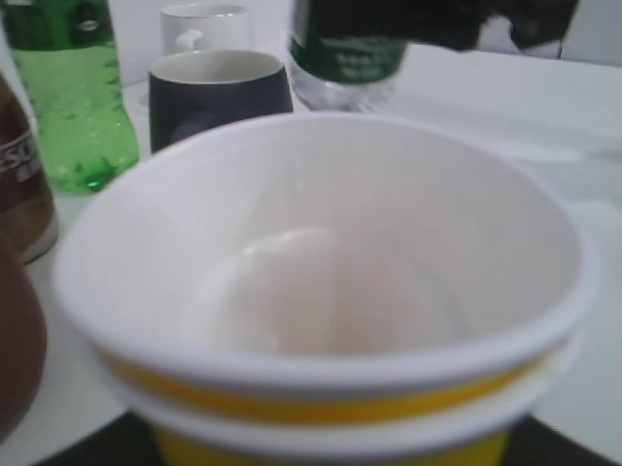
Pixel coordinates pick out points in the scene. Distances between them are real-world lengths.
the spot at <569, 125> to the spot at <614, 339> dist	27 cm.
closest to lens, the spot at <272, 21> or the spot at <580, 391>	The spot at <580, 391>.
depth reading for the spot at <569, 125>	42 cm.
